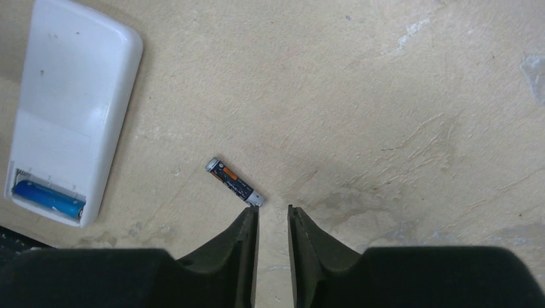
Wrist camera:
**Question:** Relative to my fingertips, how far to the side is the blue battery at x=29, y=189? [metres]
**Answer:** left by 0.157 metres

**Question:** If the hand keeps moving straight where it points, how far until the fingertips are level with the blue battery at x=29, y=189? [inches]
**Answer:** around 0.9 inches

